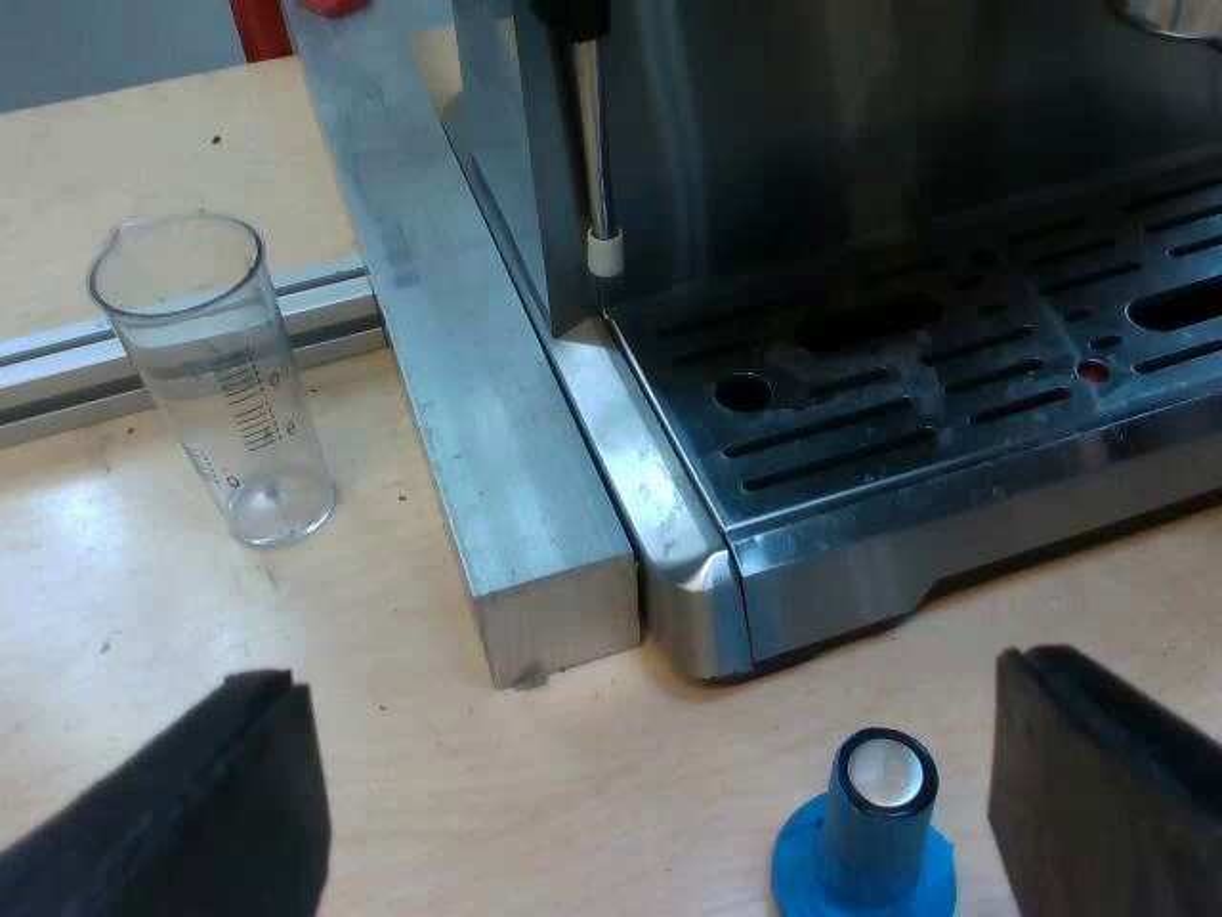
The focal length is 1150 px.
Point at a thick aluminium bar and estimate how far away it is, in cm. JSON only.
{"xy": [478, 459], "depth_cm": 38.0}
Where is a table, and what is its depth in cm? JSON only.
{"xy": [134, 631], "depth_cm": 40.5}
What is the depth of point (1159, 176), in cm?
45.6
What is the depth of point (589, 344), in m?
0.41
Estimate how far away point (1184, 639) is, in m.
0.38
